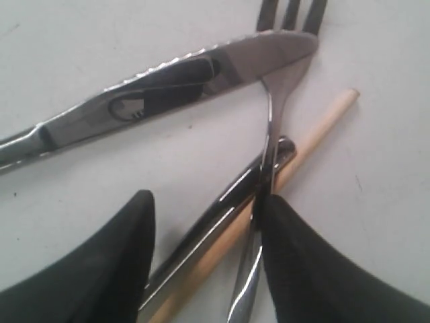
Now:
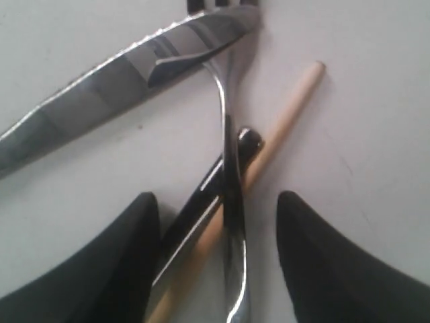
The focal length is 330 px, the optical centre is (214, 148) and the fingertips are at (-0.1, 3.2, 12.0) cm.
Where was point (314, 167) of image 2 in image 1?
[331, 180]
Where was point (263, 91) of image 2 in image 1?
[304, 108]
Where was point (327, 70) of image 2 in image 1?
[359, 97]
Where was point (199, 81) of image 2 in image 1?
[252, 92]
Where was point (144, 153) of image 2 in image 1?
[188, 152]
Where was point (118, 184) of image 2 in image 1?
[160, 178]
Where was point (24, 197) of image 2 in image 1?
[65, 179]
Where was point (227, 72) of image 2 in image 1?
[278, 87]
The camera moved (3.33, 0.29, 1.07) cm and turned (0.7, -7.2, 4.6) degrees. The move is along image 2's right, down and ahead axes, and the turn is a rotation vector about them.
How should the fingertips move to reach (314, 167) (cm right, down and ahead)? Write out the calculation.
Match in image 1: (331, 180)
Lens distortion: small
Corrected for the turn = (331, 180) rotated by (-0.7, 7.2, -4.6) degrees = (383, 174)
Shift in x = 383 - 314 = 69 px
Pixels from centre = 383 - 214 = 169 px
Depth = (focal length * move right - pixels from centre * move ahead) / shift = (330 * 3.33 - 169 * 1.07) / 69 = (1098.9 - 180.83) / 69 = 918.07 / 69 = 13.3 cm
Right of the camera = (x - centre x) * depth / focal length = (314 - 214) * 13.3 / 330 = 4.0 cm
Down from the camera = (y - centre y) * depth / focal length = (167 - 148) * 13.3 / 330 = 0.8 cm
From the fingertips = (right, down, depth) - fingertips = (4.0, 0.8, 13.3) - (-0.1, 3.2, 12.0) = (4.1, -2.4, 1.3) cm
Between the fingers? no
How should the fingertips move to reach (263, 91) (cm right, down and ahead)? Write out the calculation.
Match in image 1: (304, 108)
Lens distortion: small
Corrected for the turn = (304, 108) rotated by (-0.7, 7.2, -4.6) degrees = (347, 101)
Shift in x = 347 - 263 = 84 px
Pixels from centre = 347 - 214 = 133 px
Depth = (focal length * move right - pixels from centre * move ahead) / shift = (330 * 3.33 - 133 * 1.07) / 84 = (1098.9 - 142.31) / 84 = 956.59 / 84 = 11.4 cm
Right of the camera = (x - centre x) * depth / focal length = (263 - 214) * 11.4 / 330 = 1.7 cm
Down from the camera = (y - centre y) * depth / focal length = (91 - 148) * 11.4 / 330 = -2.0 cm
From the fingertips = (right, down, depth) - fingertips = (1.7, -2.0, 11.4) - (-0.1, 3.2, 12.0) = (1.8, -5.2, -0.6) cm
Between the fingers? no
